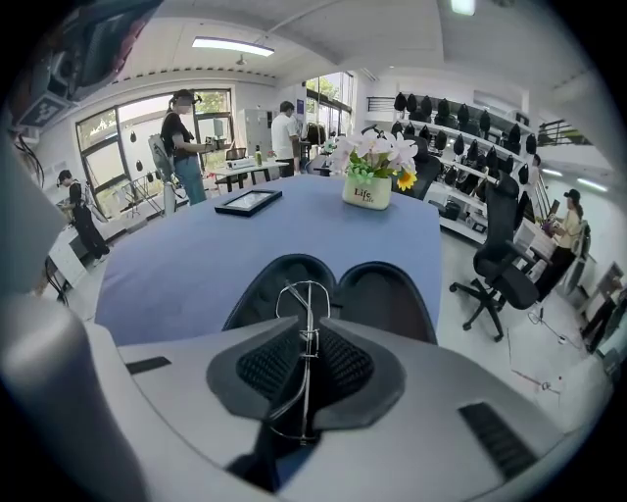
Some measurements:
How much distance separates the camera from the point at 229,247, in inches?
8.7 inches
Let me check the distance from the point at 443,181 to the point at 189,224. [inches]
110.9 inches
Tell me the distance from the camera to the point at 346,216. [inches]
12.4 inches
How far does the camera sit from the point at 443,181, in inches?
66.5 inches
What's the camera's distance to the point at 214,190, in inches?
111.3 inches
